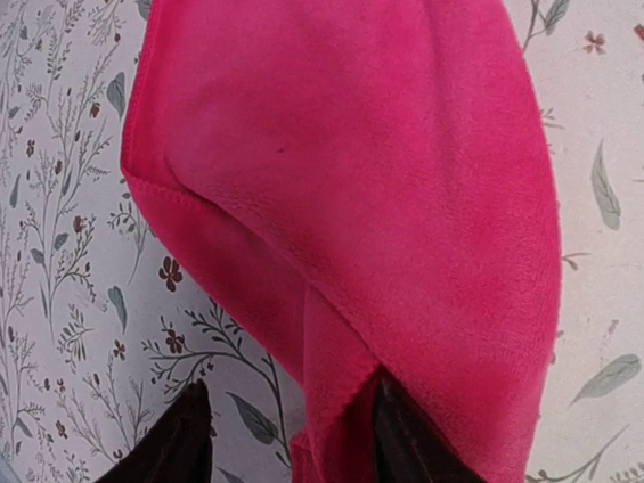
I need the approach-axis distance from the fingertips to the pink towel at (336,155). (in mm) -> 72 millimetres
By how much, and which way, is the pink towel at (336,155) off to the side of the gripper (mm)? -> right by 17 millimetres
